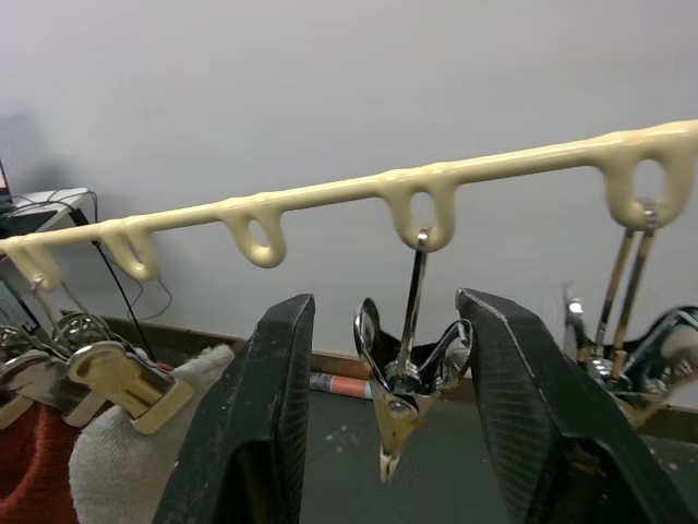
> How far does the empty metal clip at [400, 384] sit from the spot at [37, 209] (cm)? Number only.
106.8
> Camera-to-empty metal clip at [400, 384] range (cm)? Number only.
11.2
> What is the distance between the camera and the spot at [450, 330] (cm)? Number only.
10.4
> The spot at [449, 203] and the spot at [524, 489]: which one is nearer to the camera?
spot at [524, 489]
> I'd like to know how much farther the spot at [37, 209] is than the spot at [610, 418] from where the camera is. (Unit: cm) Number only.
85.5
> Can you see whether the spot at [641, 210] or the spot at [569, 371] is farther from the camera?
spot at [641, 210]
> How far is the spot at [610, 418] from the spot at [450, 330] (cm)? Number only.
4.6
